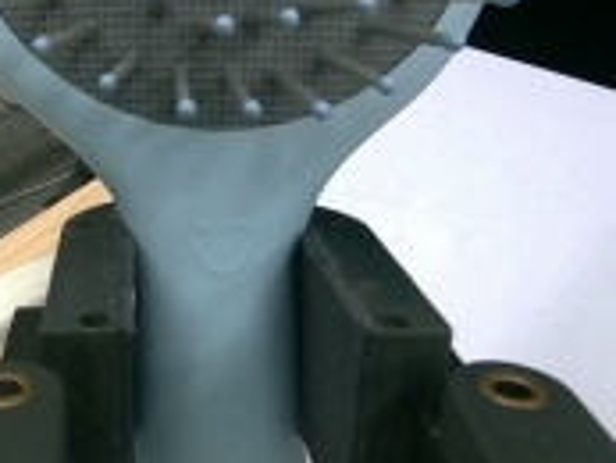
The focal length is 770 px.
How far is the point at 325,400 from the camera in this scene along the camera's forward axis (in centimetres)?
8.9

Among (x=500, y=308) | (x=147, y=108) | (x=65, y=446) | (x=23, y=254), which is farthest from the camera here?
(x=23, y=254)

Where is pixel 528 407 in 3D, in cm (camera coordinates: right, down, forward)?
(1.9, 1.5, 7.4)

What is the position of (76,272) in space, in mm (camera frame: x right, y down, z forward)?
(-26, 5, 85)

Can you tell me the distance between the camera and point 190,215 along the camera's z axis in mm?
91

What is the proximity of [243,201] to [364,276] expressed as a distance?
1.6cm

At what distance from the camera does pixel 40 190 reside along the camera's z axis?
157.0 cm

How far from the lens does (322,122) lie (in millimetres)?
90

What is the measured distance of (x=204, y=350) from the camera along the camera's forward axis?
0.305 feet

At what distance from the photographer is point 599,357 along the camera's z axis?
34.2cm

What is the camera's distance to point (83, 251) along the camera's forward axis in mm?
90

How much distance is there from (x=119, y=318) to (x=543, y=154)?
400 millimetres

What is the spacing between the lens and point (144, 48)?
3.33 inches

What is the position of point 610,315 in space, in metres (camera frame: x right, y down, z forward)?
(0.124, 0.035, 0.359)

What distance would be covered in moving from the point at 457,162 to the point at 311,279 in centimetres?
35.4

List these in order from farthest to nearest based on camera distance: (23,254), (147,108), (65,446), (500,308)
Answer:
(23,254) > (500,308) > (147,108) > (65,446)

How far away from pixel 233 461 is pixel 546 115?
0.418 m

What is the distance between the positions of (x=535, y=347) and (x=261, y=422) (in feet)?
0.874

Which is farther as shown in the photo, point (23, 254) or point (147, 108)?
point (23, 254)

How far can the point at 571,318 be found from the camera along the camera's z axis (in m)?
0.356

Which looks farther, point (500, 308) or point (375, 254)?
point (500, 308)

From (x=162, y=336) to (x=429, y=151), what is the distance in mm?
363
